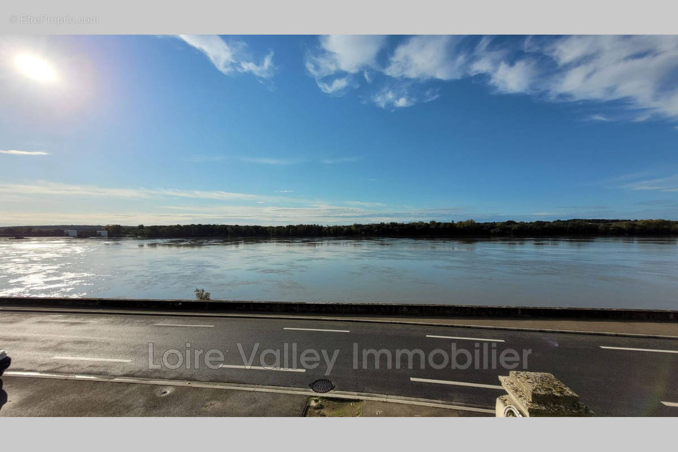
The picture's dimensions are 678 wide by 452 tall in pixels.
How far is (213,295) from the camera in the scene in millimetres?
24469

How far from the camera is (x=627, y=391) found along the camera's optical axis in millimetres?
6320

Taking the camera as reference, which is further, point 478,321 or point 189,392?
point 478,321

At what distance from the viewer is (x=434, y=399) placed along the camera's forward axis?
602 cm

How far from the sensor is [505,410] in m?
3.51

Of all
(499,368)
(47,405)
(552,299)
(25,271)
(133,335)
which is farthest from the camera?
(25,271)

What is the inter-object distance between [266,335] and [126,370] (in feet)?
12.3

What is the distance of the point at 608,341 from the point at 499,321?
2.97 metres

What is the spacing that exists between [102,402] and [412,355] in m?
7.03

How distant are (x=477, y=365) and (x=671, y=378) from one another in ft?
13.7

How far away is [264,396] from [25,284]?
1559 inches

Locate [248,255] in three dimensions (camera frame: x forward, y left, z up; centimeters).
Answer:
(5925, 1788, -574)

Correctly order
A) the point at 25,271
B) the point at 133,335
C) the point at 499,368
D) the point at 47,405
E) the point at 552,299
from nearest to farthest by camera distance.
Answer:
the point at 47,405 → the point at 499,368 → the point at 133,335 → the point at 552,299 → the point at 25,271

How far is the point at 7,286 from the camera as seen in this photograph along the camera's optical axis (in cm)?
3005

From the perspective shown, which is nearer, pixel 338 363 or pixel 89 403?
pixel 89 403

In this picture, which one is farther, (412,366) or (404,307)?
(404,307)

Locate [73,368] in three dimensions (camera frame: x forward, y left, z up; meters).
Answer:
(7.47, 6.59, -3.55)

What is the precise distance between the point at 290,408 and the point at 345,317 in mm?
6024

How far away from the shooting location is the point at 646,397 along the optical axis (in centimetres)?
612

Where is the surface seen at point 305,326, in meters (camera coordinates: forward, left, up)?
(10.66, 1.17, -3.58)

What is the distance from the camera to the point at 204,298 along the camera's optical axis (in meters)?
18.7

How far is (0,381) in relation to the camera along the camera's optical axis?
6723mm

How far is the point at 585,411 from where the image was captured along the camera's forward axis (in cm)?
296
